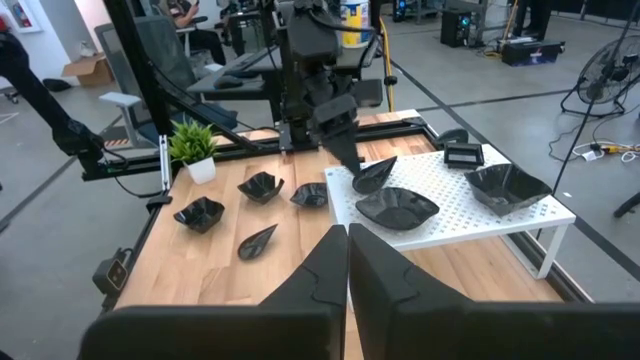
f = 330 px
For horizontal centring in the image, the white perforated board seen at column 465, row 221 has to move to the left.
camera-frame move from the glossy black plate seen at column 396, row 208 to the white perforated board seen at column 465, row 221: 10 centimetres to the right, 2 centimetres down and 1 centimetre forward
